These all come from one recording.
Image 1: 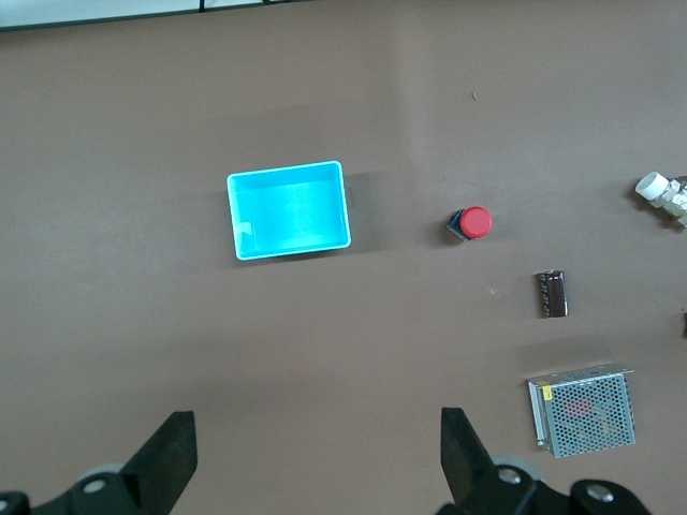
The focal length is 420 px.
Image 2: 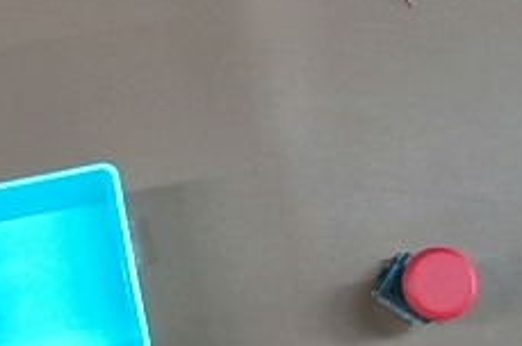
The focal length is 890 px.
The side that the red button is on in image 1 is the right.
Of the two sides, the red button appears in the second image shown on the right.
